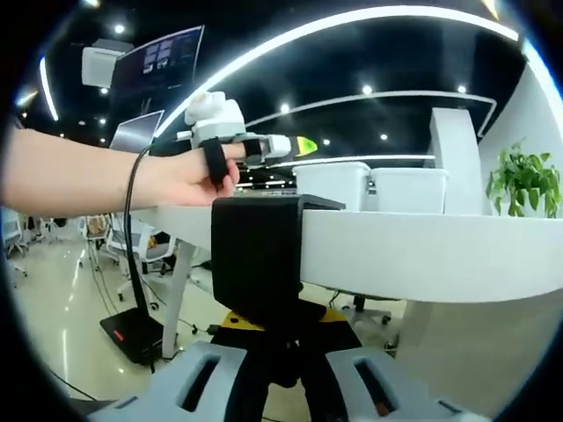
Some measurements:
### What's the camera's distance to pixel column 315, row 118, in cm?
351.7cm from the camera.

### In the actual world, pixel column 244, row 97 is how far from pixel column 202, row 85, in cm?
I'd say 94.9cm.

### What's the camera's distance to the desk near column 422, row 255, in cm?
4.0cm or so.

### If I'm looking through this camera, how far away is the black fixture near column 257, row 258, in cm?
It's roughly 6.8cm from the lens.

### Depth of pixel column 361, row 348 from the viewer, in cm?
5.5cm, roughly.

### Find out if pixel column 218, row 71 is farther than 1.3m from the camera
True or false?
True.

